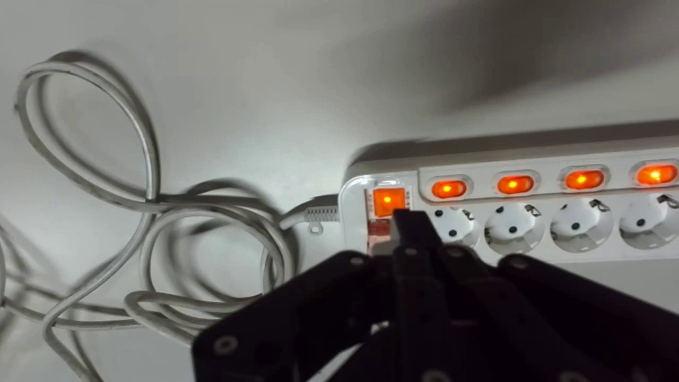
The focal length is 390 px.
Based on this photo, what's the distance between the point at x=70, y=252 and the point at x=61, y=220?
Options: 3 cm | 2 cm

3 cm

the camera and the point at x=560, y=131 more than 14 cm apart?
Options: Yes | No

Yes

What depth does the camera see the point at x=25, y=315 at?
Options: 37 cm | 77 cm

37 cm

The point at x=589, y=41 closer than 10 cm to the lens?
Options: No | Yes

No

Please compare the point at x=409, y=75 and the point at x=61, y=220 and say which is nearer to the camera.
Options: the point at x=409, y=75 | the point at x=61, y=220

the point at x=409, y=75

